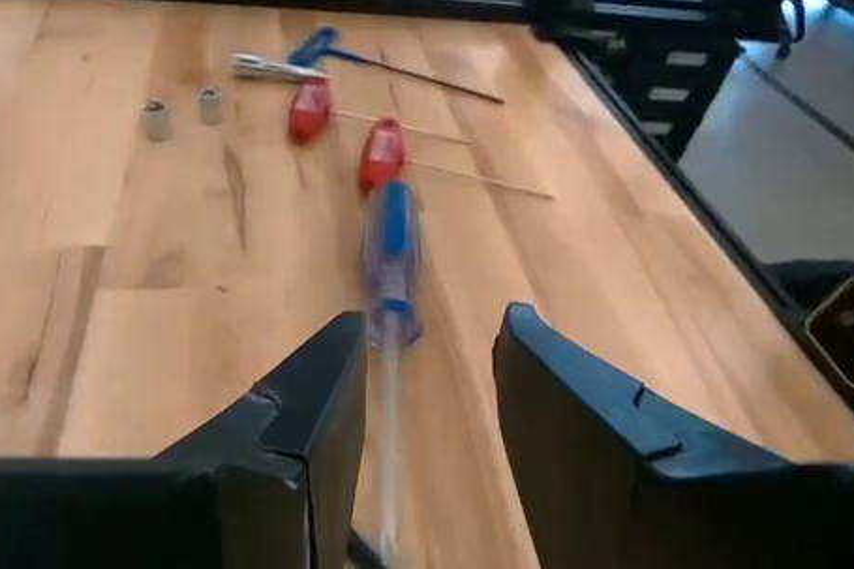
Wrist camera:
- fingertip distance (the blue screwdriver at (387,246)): 19.1 cm.
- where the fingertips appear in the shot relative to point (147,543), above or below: Above.
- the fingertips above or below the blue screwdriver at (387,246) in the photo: Below.
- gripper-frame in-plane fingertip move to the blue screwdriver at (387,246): Left by 0.5 cm and down by 5.2 cm.
